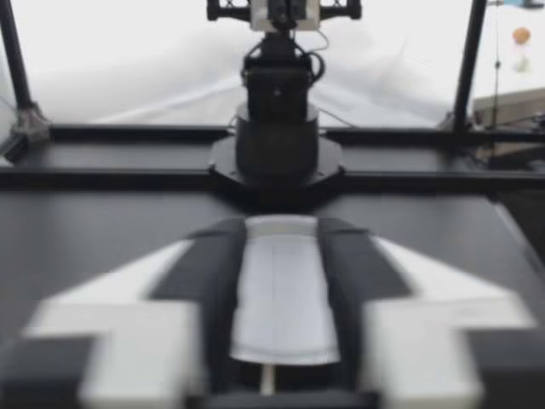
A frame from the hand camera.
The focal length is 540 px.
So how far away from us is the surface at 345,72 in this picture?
I'd say 111.1 cm.
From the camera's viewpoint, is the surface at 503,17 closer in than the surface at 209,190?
no
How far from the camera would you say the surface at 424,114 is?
Its depth is about 101.3 cm.
